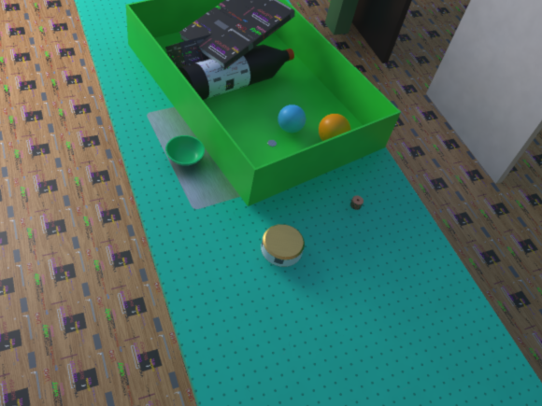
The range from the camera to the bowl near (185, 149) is 1.3 m.
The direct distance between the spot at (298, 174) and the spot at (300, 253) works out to 0.2 m.
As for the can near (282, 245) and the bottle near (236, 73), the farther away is the bottle.
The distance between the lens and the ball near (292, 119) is 1.3 m.
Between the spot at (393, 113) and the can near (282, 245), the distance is 0.4 m.
